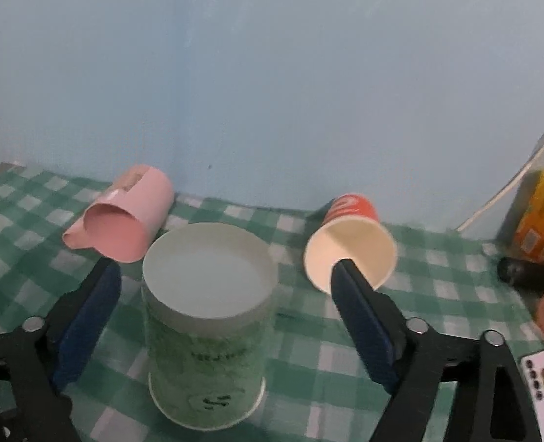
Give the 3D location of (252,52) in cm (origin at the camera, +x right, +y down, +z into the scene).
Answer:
(-1.7, -18.5, 29.7)

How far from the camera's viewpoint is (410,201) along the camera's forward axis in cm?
39.0

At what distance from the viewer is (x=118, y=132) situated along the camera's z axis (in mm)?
361

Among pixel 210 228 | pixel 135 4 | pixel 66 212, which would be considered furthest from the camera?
pixel 66 212

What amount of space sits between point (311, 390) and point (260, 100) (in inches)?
11.83

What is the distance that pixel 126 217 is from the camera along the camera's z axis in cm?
33.1

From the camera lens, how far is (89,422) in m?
0.15

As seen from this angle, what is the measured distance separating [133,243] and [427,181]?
37.4cm

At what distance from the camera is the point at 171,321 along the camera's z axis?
0.11 m

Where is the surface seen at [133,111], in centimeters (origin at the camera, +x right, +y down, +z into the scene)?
(-17.7, -14.0, 34.3)

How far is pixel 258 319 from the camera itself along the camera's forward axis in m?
0.12

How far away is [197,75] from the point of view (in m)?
0.32

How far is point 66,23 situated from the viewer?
0.27m

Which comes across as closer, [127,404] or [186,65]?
[127,404]

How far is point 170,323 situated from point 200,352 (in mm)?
19

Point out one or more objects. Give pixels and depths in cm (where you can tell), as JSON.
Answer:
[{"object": "green-patterned paper cup", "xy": [207, 330], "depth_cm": 11.0}, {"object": "orange paper cup", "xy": [351, 252]}, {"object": "green checked tablecloth", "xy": [316, 360], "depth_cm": 23.6}]

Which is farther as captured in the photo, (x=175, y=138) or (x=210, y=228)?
(x=175, y=138)

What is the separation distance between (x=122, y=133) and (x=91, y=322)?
1.154 feet
